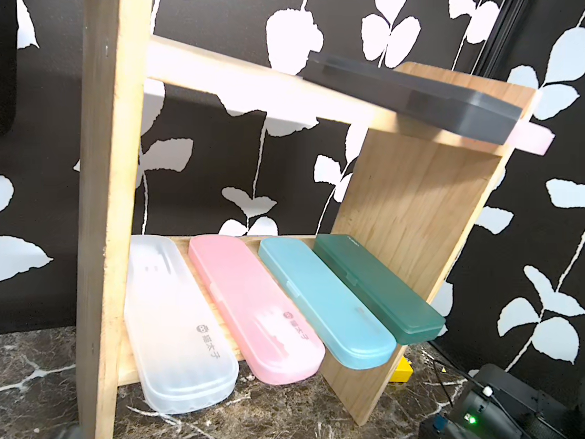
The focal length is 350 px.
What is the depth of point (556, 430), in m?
0.299
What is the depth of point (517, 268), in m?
0.737
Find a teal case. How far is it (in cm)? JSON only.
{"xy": [408, 316], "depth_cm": 40.6}
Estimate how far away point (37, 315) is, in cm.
56.8
